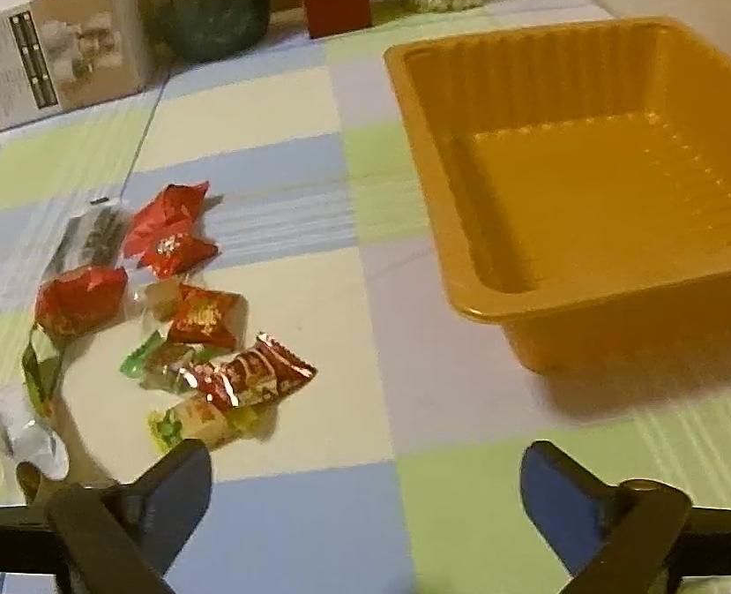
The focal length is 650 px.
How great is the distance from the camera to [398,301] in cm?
32.9

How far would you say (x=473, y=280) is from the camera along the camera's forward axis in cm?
23.1

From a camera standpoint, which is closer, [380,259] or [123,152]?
[380,259]

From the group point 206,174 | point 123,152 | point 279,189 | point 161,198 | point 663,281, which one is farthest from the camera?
point 123,152

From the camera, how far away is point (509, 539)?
22.1 centimetres

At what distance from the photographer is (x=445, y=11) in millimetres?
656

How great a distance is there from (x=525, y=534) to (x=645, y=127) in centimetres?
31.5

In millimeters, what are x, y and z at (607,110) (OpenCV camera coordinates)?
(170, -131, 433)

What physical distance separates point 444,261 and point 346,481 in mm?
93

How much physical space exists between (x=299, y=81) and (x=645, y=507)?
54.9 cm

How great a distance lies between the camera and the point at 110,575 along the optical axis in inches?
2.67

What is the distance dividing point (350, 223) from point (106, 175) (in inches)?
9.56

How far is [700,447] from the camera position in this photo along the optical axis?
9.11 inches

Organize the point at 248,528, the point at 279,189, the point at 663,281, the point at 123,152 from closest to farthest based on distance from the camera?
the point at 663,281 → the point at 248,528 → the point at 279,189 → the point at 123,152

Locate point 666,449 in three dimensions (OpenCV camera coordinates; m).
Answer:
(0.117, 0.060, 0.235)

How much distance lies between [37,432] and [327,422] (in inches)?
5.25

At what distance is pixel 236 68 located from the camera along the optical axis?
0.631 m

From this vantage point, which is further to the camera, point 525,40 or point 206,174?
point 206,174

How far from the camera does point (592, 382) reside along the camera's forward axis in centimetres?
26.7

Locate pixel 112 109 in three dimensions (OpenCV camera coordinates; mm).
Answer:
(-257, -190, 618)

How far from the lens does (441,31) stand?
0.615m

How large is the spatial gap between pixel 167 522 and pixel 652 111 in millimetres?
438

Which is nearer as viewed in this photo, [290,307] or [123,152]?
[290,307]
